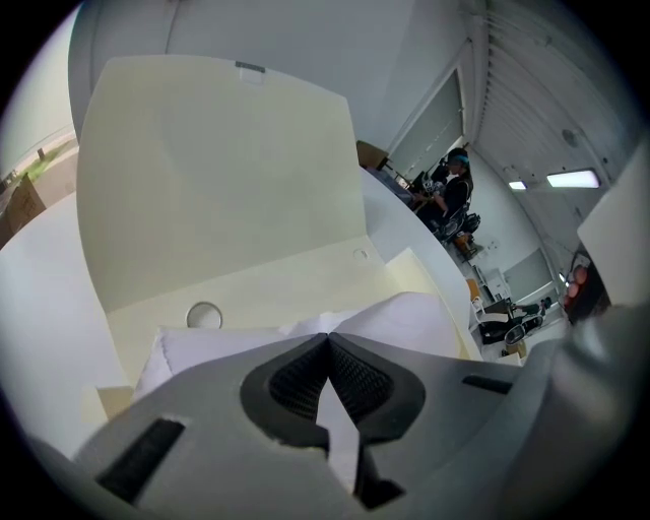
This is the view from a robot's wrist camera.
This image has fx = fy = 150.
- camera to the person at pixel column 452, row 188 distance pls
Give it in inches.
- The person at pixel column 452, row 188 sits about 40.4 inches away.
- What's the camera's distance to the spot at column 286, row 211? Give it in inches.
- About 6.0 inches from the camera.
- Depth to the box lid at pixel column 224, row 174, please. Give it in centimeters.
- Somewhere near 10.6 centimeters.
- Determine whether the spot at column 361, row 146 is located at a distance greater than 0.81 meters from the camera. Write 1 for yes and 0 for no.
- 1
